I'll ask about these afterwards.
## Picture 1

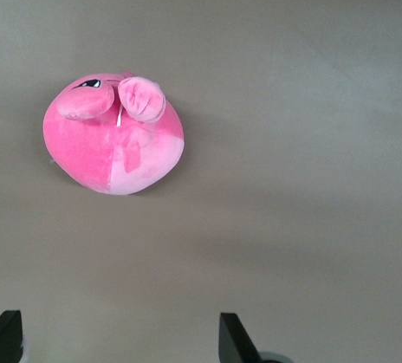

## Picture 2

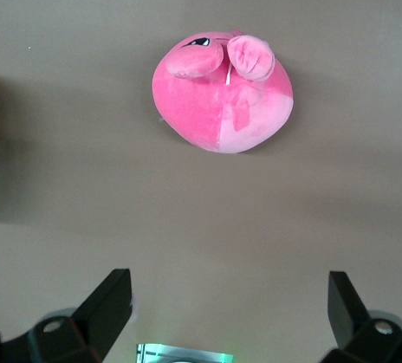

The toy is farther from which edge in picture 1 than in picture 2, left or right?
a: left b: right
b
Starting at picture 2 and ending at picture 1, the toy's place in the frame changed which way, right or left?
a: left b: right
a
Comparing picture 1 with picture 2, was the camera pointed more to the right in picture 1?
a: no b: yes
b
